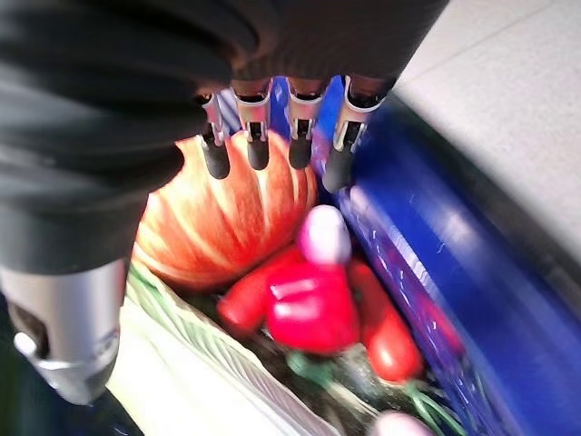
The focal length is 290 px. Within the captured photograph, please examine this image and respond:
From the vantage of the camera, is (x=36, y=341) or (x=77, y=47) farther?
(x=36, y=341)

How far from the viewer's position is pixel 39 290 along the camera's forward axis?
6.0 centimetres

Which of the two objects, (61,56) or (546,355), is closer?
(61,56)

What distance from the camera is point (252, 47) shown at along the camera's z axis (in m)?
0.064

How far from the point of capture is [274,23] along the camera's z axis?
0.061 metres

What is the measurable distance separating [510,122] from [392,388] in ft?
1.443

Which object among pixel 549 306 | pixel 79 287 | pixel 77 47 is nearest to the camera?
pixel 77 47

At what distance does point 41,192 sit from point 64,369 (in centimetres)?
4.6

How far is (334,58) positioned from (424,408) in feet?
0.938

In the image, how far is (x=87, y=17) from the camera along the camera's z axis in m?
0.039

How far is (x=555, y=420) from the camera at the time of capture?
0.356 feet

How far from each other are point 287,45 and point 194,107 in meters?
0.029

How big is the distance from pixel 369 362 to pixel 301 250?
0.427ft

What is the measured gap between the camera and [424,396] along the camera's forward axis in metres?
0.252

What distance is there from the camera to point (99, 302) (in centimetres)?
7.0

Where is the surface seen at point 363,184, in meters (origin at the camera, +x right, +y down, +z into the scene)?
(0.055, -0.030, 0.183)

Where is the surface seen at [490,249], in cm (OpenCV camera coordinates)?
(9.5, 0.8, 12.8)

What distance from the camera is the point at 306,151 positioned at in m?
0.164

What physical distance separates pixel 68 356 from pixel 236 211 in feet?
0.809

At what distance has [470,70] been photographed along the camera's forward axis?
1.632 ft

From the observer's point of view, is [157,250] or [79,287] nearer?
[79,287]

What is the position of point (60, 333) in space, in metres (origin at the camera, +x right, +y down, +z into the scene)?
(-0.050, 0.024, 0.066)

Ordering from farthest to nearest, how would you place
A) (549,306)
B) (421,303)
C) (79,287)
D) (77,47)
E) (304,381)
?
(304,381) → (421,303) → (549,306) → (79,287) → (77,47)
